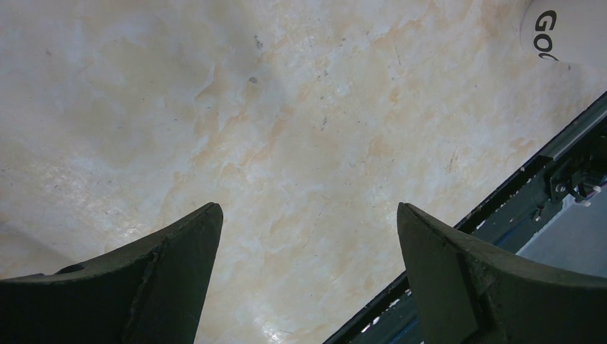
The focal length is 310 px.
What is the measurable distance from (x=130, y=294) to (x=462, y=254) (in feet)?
0.287

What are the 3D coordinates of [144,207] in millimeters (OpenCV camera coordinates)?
(-118, 25, 221)

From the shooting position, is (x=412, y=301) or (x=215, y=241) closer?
(x=215, y=241)

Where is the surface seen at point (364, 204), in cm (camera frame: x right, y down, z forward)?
(5.6, 3.3, 31.2)

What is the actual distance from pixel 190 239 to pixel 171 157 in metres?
0.123

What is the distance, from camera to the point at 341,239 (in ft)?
1.034

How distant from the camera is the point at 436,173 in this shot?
339mm

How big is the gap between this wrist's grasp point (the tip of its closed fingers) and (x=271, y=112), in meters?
0.111

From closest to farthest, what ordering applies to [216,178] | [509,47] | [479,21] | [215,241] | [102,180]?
[215,241], [102,180], [216,178], [479,21], [509,47]

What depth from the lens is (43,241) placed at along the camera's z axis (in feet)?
0.659

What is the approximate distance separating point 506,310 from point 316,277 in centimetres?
26.8

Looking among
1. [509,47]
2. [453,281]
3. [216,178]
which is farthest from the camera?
[509,47]

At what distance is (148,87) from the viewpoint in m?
0.195

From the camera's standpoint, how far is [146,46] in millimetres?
186

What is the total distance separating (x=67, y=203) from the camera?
0.199m

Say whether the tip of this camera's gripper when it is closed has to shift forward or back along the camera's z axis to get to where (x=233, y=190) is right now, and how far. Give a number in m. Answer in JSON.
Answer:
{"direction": "forward", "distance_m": 0.096}

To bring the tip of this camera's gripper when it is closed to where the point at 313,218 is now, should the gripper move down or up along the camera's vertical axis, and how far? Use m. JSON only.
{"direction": "down", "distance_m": 0.024}

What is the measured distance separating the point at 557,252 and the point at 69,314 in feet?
2.293

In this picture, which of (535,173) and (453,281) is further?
(535,173)

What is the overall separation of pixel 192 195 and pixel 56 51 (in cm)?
11.8

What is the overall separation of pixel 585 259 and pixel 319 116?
0.684m

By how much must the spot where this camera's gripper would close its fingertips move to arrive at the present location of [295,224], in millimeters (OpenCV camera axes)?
(-12, 29, 135)

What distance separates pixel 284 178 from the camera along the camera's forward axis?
261mm

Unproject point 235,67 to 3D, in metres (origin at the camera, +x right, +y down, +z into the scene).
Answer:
(-0.051, -0.072, 0.212)

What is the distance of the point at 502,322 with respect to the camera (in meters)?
0.069

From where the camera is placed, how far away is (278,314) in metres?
0.317
